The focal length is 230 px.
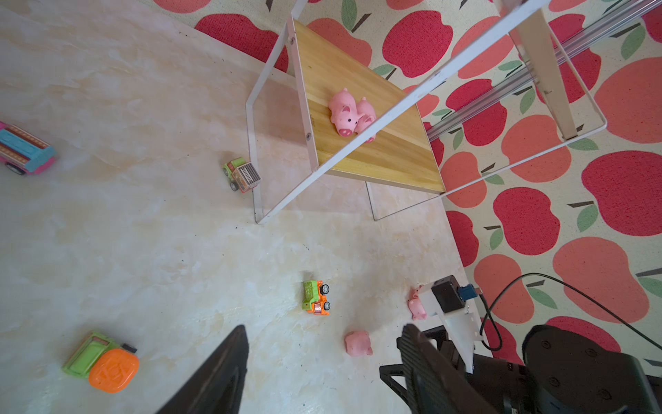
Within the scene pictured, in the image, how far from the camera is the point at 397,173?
0.328 m

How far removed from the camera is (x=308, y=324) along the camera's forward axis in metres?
0.345

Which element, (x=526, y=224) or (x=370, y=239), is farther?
(x=526, y=224)

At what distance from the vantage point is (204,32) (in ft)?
1.365

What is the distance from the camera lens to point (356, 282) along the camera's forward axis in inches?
17.02

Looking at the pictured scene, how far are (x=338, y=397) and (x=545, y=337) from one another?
0.268m

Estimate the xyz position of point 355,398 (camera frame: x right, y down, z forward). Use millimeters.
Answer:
(45, 280, 352)

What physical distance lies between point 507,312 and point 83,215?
964mm

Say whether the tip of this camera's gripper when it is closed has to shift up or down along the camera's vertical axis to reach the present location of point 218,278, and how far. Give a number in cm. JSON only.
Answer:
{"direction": "down", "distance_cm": 3.8}

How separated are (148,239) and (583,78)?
100.0cm

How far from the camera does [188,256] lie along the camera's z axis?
0.277 metres

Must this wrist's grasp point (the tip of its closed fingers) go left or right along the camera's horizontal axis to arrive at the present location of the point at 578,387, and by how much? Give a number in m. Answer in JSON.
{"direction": "right", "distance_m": 0.197}

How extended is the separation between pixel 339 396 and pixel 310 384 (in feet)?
0.177

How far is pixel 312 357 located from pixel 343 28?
55.7 cm

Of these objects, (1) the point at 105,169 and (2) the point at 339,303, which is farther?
(2) the point at 339,303

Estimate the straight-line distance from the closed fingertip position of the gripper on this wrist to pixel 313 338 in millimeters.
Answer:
284

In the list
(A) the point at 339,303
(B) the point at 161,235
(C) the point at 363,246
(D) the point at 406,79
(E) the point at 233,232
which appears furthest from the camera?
(D) the point at 406,79

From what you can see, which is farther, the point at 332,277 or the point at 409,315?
the point at 409,315

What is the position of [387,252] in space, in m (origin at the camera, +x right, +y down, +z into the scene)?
(0.138, 0.106, 0.517)

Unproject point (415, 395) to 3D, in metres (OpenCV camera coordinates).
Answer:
(0.032, 0.064, 0.082)

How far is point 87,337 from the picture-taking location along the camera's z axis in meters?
0.207

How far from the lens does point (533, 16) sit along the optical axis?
123mm

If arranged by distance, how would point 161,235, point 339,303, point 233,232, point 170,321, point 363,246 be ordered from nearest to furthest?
1. point 170,321
2. point 161,235
3. point 233,232
4. point 339,303
5. point 363,246

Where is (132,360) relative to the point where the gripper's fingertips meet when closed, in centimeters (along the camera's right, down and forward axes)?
(-16.4, 7.5, 10.2)

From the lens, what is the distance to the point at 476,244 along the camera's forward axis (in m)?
0.767

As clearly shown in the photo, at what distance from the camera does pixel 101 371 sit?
0.599ft

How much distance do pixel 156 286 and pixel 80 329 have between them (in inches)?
2.38
